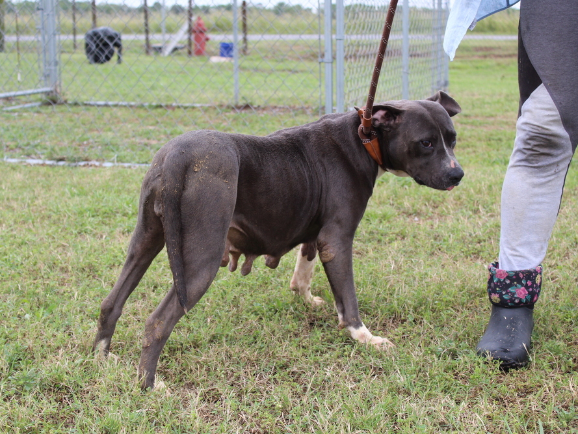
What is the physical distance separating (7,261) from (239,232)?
1.68 meters

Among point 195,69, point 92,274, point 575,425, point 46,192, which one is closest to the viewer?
point 575,425

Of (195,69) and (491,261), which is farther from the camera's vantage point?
(195,69)

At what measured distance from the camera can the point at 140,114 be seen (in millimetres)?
8280

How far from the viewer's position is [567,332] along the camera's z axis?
8.85 ft

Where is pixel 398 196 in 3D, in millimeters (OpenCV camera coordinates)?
(829, -158, 4628)

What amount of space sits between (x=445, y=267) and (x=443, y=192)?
1366mm

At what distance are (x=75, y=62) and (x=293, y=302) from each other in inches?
393

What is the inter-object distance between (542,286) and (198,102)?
7128 mm

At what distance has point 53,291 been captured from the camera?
121 inches

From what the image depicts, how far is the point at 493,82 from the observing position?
13.2 m

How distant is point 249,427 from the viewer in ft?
6.88

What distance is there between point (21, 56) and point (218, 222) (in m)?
9.87

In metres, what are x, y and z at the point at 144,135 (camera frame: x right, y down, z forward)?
(-1.62, -0.92, 6.80)

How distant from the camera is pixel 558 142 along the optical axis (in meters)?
2.39

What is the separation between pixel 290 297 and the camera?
3.10 metres

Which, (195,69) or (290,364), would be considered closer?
(290,364)

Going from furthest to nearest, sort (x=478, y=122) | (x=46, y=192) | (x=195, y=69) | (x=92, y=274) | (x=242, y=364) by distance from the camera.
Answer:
(x=195, y=69) → (x=478, y=122) → (x=46, y=192) → (x=92, y=274) → (x=242, y=364)

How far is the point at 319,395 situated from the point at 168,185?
3.16ft

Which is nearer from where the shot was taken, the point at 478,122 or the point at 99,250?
the point at 99,250

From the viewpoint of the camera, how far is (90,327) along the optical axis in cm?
271

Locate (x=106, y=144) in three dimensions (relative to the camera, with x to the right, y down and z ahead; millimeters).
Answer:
(-1909, -754, 6317)

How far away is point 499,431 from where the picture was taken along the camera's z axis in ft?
6.72
